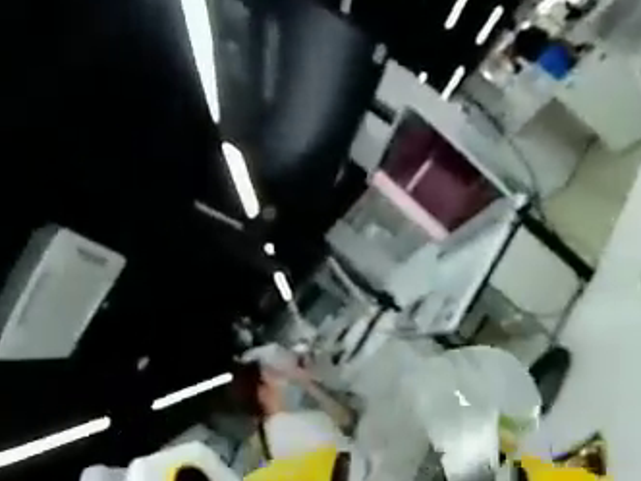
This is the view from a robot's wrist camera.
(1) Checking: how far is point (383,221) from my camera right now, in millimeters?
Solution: 5003 millimeters.
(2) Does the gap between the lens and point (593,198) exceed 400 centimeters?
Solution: no
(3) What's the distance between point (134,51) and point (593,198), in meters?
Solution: I'd say 3.204 meters.
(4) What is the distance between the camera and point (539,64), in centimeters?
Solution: 242.9 centimeters, roughly.
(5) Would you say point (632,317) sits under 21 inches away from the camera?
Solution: yes
